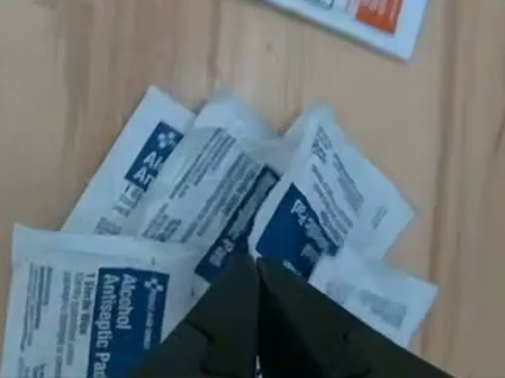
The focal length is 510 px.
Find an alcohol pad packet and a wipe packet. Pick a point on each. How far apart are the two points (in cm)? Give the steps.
Alcohol pad packet: pixel (208, 192), depth ≈ 14.0 cm
Wipe packet: pixel (149, 139), depth ≈ 13.5 cm
Offset in the image plane ≈ 2.1 cm
Depth offset = 14.0 - 13.5 = 0.5 cm
Distance = √(offset in the image plane² + depth offset²) = √(2.1² + 0.5²) = 2.2 cm
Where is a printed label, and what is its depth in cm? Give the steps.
Location: (128, 314)
Edge pixels: (91, 322), (159, 329)
Apparent size = √((159 - 91)² + (329 - 322)²) = 68 px
Physical size ≈ 1.8 cm
Distance from the camera = focal length · physical size / apparent size = 510 · 1.8 / 68 = 13.5 cm
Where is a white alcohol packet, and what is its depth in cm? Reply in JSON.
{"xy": [103, 289], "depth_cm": 13.3}
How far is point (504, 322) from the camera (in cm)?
17.2
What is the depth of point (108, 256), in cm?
13.2
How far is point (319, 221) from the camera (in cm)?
15.0
